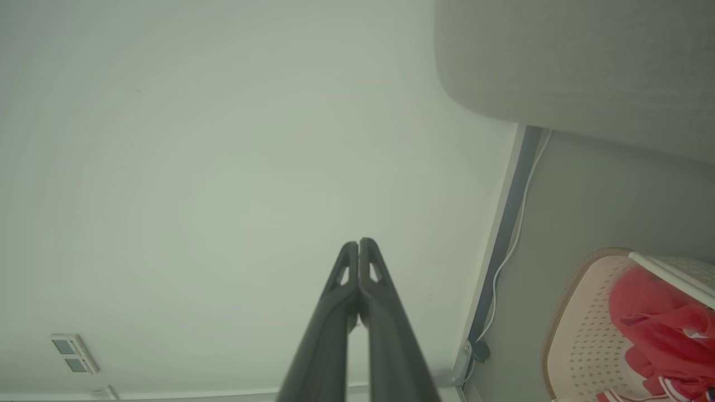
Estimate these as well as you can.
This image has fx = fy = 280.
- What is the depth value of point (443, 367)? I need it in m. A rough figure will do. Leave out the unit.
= 0.96
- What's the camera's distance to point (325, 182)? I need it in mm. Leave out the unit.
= 635
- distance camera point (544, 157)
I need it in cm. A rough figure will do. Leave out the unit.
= 62
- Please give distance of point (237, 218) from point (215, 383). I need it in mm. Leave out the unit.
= 598
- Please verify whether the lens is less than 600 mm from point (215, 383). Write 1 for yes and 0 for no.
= 0
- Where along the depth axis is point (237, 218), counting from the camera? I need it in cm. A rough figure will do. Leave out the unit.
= 64
